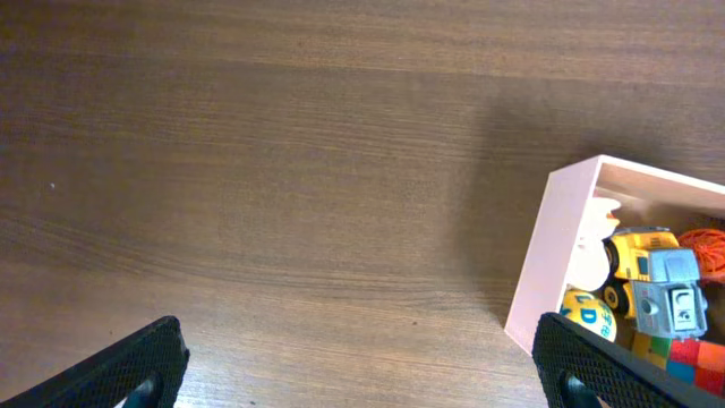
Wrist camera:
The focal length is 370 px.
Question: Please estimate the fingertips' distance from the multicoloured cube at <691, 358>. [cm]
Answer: 40.8 centimeters

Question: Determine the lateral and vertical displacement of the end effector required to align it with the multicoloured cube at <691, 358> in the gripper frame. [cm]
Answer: right 30.6 centimeters / down 20.7 centimeters

